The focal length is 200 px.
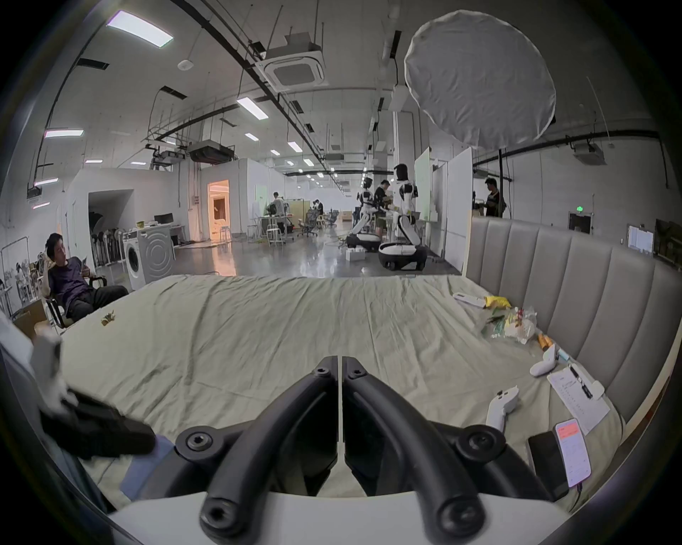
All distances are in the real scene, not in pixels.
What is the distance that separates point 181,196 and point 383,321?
26.538 ft

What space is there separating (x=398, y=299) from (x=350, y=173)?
6887mm

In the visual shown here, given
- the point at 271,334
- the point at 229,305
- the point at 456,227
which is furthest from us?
the point at 456,227

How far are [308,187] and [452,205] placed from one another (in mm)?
5355

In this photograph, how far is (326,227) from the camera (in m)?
6.744

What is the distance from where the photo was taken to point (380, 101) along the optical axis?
467.8cm

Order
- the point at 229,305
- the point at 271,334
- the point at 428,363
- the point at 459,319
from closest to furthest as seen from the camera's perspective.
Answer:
the point at 428,363
the point at 271,334
the point at 459,319
the point at 229,305

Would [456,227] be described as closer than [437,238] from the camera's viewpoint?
Yes

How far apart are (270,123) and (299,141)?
1318 millimetres

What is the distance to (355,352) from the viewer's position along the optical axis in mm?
480

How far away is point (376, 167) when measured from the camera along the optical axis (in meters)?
6.548

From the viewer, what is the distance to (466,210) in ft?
7.571

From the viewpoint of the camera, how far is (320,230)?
22.062ft

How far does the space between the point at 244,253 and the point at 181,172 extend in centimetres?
480.2

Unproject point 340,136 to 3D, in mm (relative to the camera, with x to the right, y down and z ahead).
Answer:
(-36, -5199, 6551)

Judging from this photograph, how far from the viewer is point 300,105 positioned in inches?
200.66

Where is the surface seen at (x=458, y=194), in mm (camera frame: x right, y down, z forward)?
(1734, -1160, 2516)

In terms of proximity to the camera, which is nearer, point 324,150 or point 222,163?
point 222,163

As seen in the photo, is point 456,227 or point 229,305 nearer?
point 229,305

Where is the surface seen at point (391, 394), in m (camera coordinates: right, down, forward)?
(0.020, 0.048, 0.069)

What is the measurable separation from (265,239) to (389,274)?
4.429 metres

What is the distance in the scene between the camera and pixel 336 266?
3.203 m

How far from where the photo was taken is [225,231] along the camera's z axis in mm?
6060
